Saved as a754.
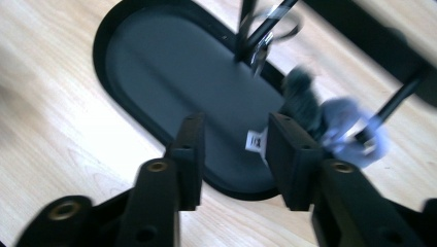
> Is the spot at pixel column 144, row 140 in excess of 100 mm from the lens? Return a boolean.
True
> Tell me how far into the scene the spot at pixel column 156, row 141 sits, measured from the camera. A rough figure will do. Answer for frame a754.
285 mm
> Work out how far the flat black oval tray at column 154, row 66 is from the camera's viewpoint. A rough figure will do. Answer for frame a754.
289 mm
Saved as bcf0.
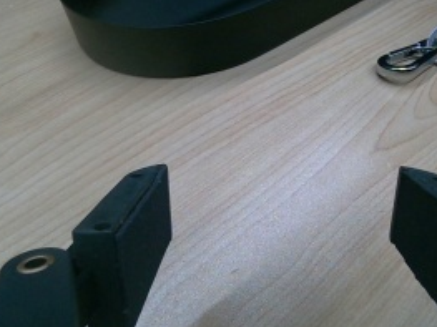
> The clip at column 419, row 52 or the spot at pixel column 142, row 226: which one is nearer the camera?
The spot at pixel column 142, row 226
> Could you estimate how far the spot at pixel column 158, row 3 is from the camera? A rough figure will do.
263 mm
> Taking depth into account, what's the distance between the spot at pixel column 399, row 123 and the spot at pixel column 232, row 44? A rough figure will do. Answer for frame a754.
237 mm
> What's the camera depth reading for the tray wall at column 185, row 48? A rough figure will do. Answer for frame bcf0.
194 mm
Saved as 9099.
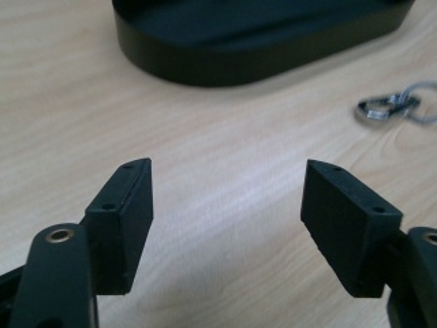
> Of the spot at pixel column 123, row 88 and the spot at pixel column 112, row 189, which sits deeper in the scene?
The spot at pixel column 123, row 88
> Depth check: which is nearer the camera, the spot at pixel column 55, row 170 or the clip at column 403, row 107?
The spot at pixel column 55, row 170
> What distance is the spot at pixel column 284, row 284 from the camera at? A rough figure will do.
132 mm
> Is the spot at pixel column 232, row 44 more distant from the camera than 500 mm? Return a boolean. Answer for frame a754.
False
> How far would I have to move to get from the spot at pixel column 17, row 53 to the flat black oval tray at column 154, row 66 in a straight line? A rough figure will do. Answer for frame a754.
186 mm
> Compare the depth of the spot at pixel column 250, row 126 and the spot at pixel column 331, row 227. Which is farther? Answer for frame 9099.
The spot at pixel column 250, row 126
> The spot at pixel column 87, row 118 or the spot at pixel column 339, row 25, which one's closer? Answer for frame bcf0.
The spot at pixel column 87, row 118
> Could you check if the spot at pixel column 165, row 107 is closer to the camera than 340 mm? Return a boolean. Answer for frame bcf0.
True
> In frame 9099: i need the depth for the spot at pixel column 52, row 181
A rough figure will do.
152 mm
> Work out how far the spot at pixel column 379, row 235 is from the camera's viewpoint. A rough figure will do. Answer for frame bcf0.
132 mm
